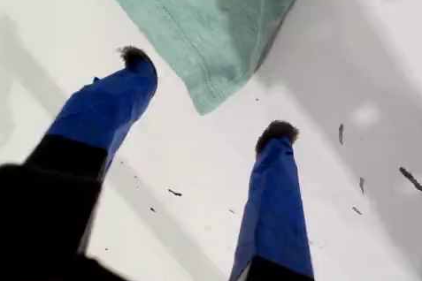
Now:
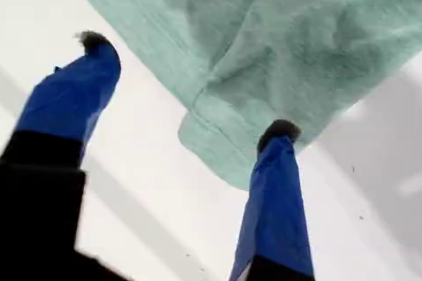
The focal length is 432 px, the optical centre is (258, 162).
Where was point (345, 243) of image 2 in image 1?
[252, 127]
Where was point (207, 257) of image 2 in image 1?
[139, 161]
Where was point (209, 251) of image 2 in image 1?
[140, 154]
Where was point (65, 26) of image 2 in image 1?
out of view
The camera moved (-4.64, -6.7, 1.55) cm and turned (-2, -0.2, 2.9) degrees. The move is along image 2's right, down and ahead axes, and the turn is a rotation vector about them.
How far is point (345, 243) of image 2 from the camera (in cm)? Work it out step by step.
In image 1: (252, 127)
Lens distortion: small
Without the rotation = (252, 127) rotated by (2, 0.2, -2.9) degrees = (251, 112)
Disparity in y = 112 − 243 = -131 px
Pixels from centre = 112 − 162 = -50 px
Depth = (focal length × move down − pixels from centre × move ahead) / disparity = (432 × (-6.7) − (-50) × 1.55) / (-131) = (-2894.4 − (-77.5)) / (-131) = -2816.9 / (-131) = 21.5 cm
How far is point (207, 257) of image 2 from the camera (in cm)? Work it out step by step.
In image 1: (139, 161)
Lens distortion: small
Without the rotation = (139, 161) rotated by (2, 0.2, -2.9) degrees = (140, 152)
Disparity in y = 152 − 257 = -105 px
Pixels from centre = 152 − 162 = -10 px
Depth = (focal length × move down − pixels from centre × move ahead) / disparity = (432 × (-6.7) − (-10) × 1.55) / (-105) = (-2894.4 − (-15.5)) / (-105) = -2878.9 / (-105) = 27.4 cm
